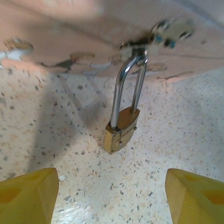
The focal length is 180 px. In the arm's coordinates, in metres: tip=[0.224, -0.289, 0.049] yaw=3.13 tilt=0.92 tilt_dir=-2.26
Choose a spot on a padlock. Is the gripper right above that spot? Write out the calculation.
Padlock: at (121, 133)
Where the gripper would land: (76, 171)
Offset right in the image ≈ 0.019 m
Offset up in the image ≈ 0.025 m
Image right, in the arm's axes = (cos(yaw), sin(yaw)) = (cos(3.13), sin(3.13)) = (-1.000, 0.012)
Image up, in the arm's axes = (-sin(yaw), cos(yaw)) = (-0.012, -1.000)
Move = offset right · image right + offset up · image up = 0.019 · (-1.000, 0.012) + 0.025 · (-0.012, -1.000) = (-0.019, -0.025) m
Goal = tip + move = (0.224, -0.289) + (-0.019, -0.025) = (0.205, -0.314) m
Distance to move = √((-0.019)² + (-0.025)²) = 0.031 m
Lined up (within 0.02 m)? 0.031 ≥ 0.02, so no
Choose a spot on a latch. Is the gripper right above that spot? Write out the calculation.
Latch: at (143, 44)
Where the gripper would land: (76, 171)
Offset right in the image ≈ -0.003 m
Offset up in the image ≈ 0.061 m
Image right, in the arm's axes = (cos(yaw), sin(yaw)) = (cos(3.13), sin(3.13)) = (-1.000, 0.012)
Image up, in the arm's axes = (-sin(yaw), cos(yaw)) = (-0.012, -1.000)
Move = offset right · image right + offset up · image up = -0.003 · (-1.000, 0.012) + 0.061 · (-0.012, -1.000) = (0.002, -0.061) m
Goal = tip + move = (0.224, -0.289) + (0.002, -0.061) = (0.226, -0.350) m
Distance to move = √(0.002² + (-0.061)²) = 0.061 m
Lined up (within 0.02 m)? 0.061 ≥ 0.02, so no
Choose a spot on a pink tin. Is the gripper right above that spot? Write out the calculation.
Pink tin: at (62, 46)
Where the gripper would land: (76, 171)
Offset right in the image ≈ -0.032 m
Offset up in the image ≈ 0.061 m
Image right, in the arm's axes = (cos(yaw), sin(yaw)) = (cos(3.13), sin(3.13)) = (-1.000, 0.012)
Image up, in the arm's axes = (-sin(yaw), cos(yaw)) = (-0.012, -1.000)
Move = offset right · image right + offset up · image up = -0.032 · (-1.000, 0.012) + 0.061 · (-0.012, -1.000) = (0.031, -0.061) m
Goal = tip + move = (0.224, -0.289) + (0.031, -0.061) = (0.255, -0.350) m
Distance to move = √(0.031² + (-0.061)²) = 0.068 m
Lined up (within 0.02 m)? 0.068 ≥ 0.02, so no
